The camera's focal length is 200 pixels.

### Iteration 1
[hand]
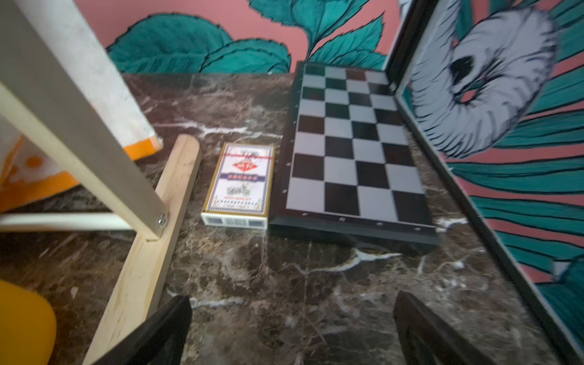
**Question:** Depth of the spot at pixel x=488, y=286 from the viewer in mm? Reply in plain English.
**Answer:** Looking through the camera, the spot at pixel x=488, y=286 is about 178 mm away.


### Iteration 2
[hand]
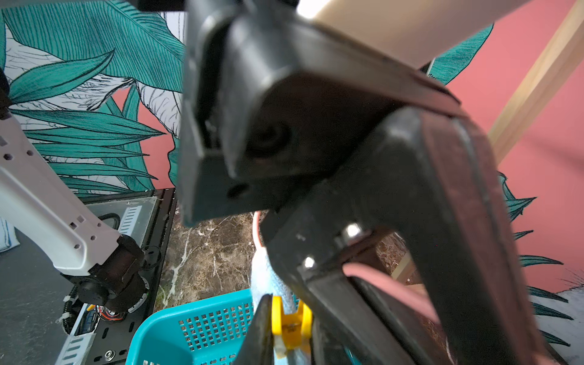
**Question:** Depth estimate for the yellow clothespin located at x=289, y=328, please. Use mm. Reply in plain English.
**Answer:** The camera is separated from the yellow clothespin located at x=289, y=328 by 79 mm.

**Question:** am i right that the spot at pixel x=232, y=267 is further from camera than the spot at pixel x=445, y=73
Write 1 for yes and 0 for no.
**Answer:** 0

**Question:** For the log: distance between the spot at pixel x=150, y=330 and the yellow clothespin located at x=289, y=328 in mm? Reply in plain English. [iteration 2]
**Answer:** Between the spot at pixel x=150, y=330 and the yellow clothespin located at x=289, y=328, the distance is 305 mm.


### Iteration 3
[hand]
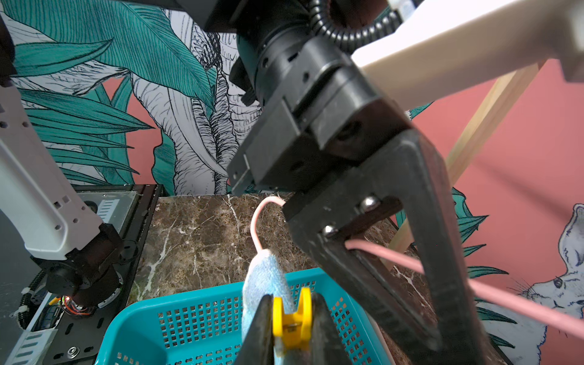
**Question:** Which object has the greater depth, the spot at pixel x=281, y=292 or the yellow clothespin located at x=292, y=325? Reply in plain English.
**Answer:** Of the spot at pixel x=281, y=292 and the yellow clothespin located at x=292, y=325, the camera is farther from the spot at pixel x=281, y=292.


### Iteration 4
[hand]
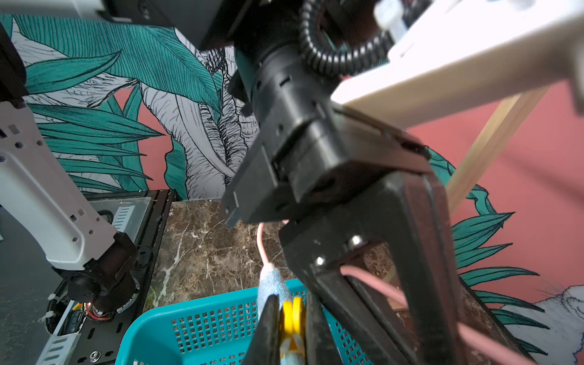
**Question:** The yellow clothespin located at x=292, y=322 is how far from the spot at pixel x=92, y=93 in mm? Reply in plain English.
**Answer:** The straight-line distance between the spot at pixel x=92, y=93 and the yellow clothespin located at x=292, y=322 is 625 mm.

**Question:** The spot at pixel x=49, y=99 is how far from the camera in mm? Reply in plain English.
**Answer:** From the viewpoint of this photo, the spot at pixel x=49, y=99 is 442 mm away.


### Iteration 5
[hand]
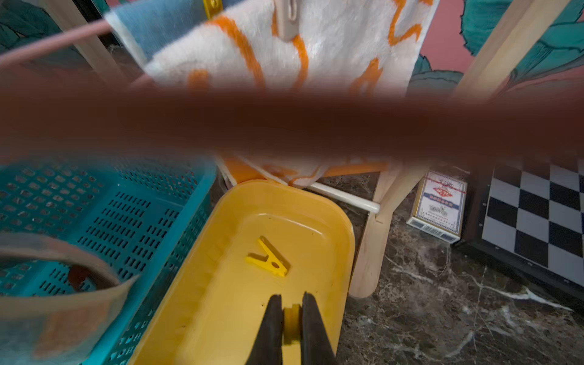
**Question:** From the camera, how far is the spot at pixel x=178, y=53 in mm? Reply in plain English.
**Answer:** Along the camera's viewing axis, the spot at pixel x=178, y=53 is 94 mm out.

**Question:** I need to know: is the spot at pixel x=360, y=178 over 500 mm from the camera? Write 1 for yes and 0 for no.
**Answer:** 0

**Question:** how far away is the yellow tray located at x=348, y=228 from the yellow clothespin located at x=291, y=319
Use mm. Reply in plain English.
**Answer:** The distance of the yellow clothespin located at x=291, y=319 from the yellow tray located at x=348, y=228 is about 154 mm.

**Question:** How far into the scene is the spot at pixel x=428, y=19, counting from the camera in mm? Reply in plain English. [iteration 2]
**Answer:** In camera coordinates, the spot at pixel x=428, y=19 has a depth of 48 mm.

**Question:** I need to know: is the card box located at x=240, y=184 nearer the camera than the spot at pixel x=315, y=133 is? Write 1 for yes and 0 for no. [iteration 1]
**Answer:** 1

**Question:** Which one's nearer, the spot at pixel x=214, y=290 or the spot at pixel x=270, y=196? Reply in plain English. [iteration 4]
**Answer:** Between the spot at pixel x=214, y=290 and the spot at pixel x=270, y=196, the one more in the foreground is the spot at pixel x=270, y=196.

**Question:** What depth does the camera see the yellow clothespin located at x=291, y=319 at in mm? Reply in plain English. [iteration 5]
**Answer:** The camera sees the yellow clothespin located at x=291, y=319 at a depth of 81 mm.

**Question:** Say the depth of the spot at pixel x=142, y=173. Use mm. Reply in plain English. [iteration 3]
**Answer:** The spot at pixel x=142, y=173 lies at roughly 588 mm from the camera.

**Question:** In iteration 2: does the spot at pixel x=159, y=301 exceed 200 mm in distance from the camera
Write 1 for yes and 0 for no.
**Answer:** 1

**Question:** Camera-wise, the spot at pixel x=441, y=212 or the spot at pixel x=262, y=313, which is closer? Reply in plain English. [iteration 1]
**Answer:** Of the two, the spot at pixel x=441, y=212 and the spot at pixel x=262, y=313, the one nearest the camera is the spot at pixel x=262, y=313.

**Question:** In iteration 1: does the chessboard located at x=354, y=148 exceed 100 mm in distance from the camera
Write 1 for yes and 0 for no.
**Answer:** 1

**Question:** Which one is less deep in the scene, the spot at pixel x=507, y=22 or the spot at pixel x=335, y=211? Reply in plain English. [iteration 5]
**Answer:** Of the spot at pixel x=507, y=22 and the spot at pixel x=335, y=211, the camera is closer to the spot at pixel x=507, y=22.

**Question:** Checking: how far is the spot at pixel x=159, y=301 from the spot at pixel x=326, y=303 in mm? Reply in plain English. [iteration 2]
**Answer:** As the crow flies, the spot at pixel x=159, y=301 to the spot at pixel x=326, y=303 is 464 mm.

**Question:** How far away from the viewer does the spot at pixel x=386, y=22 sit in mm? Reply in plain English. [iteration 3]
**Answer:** The spot at pixel x=386, y=22 is at a depth of 85 mm.

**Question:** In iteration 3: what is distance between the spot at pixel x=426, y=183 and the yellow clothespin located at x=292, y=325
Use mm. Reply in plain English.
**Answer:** Between the spot at pixel x=426, y=183 and the yellow clothespin located at x=292, y=325, the distance is 70 mm.

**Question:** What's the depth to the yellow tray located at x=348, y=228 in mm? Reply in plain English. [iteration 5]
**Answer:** The estimated depth of the yellow tray located at x=348, y=228 from the camera is 221 mm.

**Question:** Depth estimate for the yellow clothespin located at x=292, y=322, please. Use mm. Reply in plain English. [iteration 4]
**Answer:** The camera sees the yellow clothespin located at x=292, y=322 at a depth of 79 mm.

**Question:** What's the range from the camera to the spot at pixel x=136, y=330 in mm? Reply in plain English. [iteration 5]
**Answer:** The distance between the lens and the spot at pixel x=136, y=330 is 168 mm.

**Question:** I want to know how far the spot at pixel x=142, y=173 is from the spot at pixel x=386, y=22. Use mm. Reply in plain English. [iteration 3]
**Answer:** The straight-line distance between the spot at pixel x=142, y=173 and the spot at pixel x=386, y=22 is 686 mm.

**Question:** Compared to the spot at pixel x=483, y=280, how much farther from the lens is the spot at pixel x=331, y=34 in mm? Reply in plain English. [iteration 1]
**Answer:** From the viewpoint, the spot at pixel x=331, y=34 is farther than the spot at pixel x=483, y=280 by approximately 179 mm.

